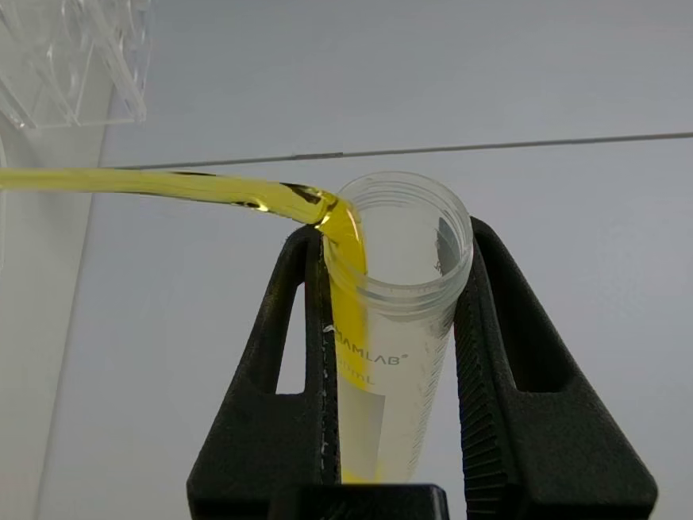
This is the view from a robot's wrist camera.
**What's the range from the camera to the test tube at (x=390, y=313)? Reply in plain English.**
The z-distance from the camera to the test tube at (x=390, y=313) is 13.9 centimeters.

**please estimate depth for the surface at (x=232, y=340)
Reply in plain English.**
From the lens, the surface at (x=232, y=340) is about 34.7 centimeters away.

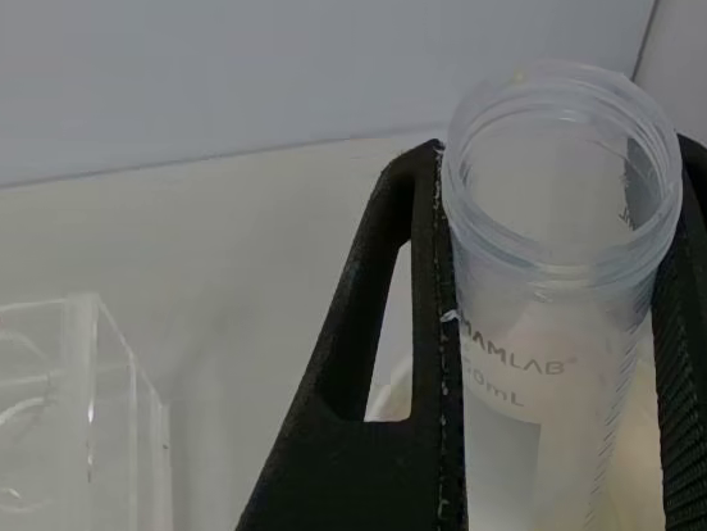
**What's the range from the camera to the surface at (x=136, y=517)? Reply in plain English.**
The z-distance from the camera to the surface at (x=136, y=517) is 25.0 centimeters.

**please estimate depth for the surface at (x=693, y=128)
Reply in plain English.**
From the lens, the surface at (x=693, y=128) is about 29.2 centimeters away.

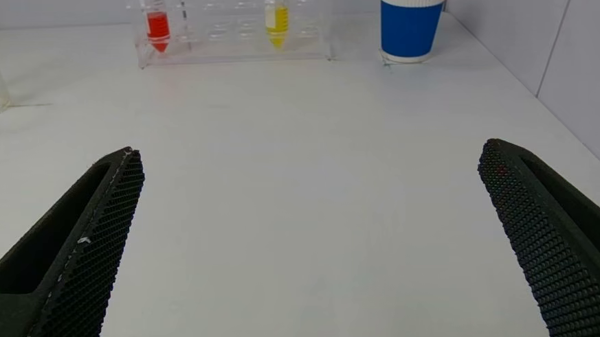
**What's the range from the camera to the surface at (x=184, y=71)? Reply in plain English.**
The z-distance from the camera to the surface at (x=184, y=71) is 53.5 centimeters.

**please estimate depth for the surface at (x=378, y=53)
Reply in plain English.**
From the lens, the surface at (x=378, y=53) is about 56.2 centimeters away.

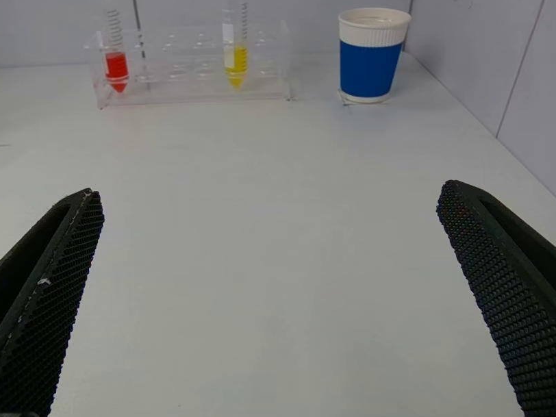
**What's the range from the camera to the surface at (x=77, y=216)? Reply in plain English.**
The z-distance from the camera to the surface at (x=77, y=216) is 10.5 centimeters.

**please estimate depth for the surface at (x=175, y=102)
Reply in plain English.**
From the lens, the surface at (x=175, y=102) is about 54.6 centimeters away.

